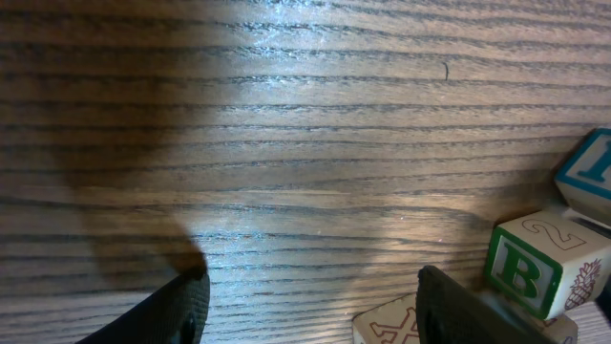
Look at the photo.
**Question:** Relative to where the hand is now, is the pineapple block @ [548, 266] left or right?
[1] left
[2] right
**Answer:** 2

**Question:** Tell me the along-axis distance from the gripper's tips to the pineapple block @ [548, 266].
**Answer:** 18 millimetres

